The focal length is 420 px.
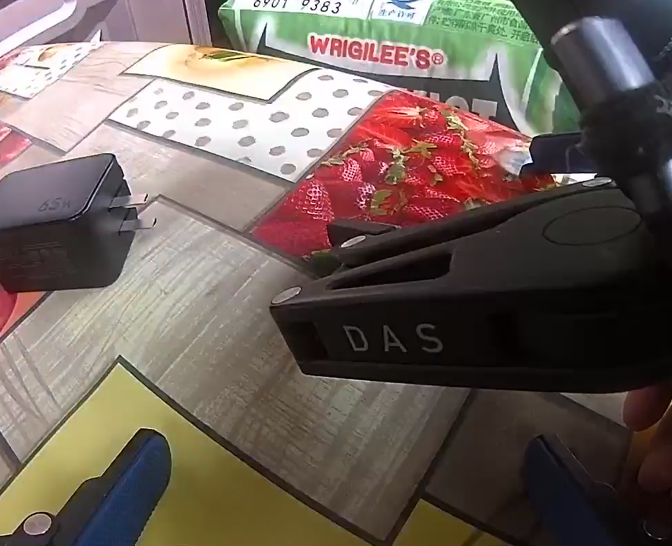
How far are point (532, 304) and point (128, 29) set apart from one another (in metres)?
1.056

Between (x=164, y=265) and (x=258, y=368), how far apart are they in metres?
0.062

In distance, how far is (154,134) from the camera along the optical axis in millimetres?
223

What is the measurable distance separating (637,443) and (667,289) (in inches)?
3.73

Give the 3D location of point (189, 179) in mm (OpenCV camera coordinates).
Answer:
(-70, -46, 193)

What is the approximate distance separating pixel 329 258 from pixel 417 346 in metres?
0.084

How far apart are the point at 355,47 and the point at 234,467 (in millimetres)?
512

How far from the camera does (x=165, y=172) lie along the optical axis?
0.198m

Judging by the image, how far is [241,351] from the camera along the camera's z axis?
0.131m

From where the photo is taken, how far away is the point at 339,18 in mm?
477

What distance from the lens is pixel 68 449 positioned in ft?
0.349

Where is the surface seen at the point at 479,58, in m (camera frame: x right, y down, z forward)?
(0.154, -0.243, 0.410)

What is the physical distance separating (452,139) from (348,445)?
151 mm

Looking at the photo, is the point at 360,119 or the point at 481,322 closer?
the point at 481,322

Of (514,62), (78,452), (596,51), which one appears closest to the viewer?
(596,51)

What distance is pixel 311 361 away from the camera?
94 mm

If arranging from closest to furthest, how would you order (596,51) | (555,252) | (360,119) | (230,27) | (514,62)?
(596,51) < (555,252) < (360,119) < (514,62) < (230,27)

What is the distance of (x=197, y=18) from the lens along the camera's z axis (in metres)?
0.901

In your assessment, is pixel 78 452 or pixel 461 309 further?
pixel 78 452

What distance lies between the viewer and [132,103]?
250mm

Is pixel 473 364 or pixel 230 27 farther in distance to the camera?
pixel 230 27

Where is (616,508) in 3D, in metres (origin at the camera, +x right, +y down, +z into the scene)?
(0.058, 0.046, 0.063)

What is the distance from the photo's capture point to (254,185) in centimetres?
18.5
